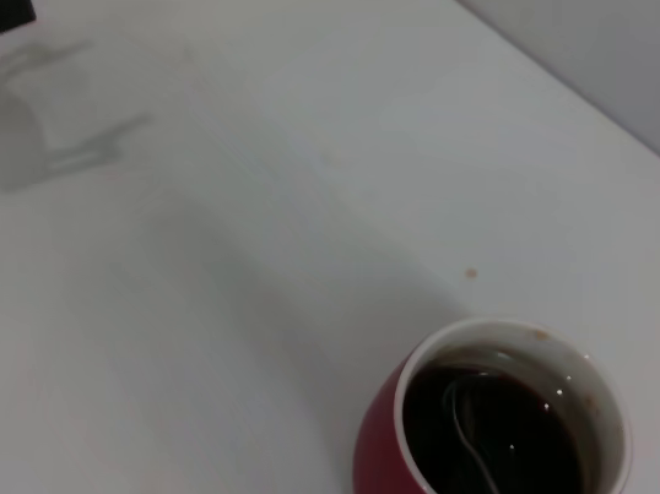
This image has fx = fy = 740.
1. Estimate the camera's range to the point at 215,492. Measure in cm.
Around 30.4 cm.
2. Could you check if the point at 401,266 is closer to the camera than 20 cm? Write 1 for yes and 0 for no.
0
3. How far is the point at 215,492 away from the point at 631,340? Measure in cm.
roughly 20.8 cm
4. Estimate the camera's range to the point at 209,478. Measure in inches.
The point at 209,478 sits about 12.1 in away.
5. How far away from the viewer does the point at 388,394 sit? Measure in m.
Looks like 0.261 m.
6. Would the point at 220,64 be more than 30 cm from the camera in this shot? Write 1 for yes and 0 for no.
1
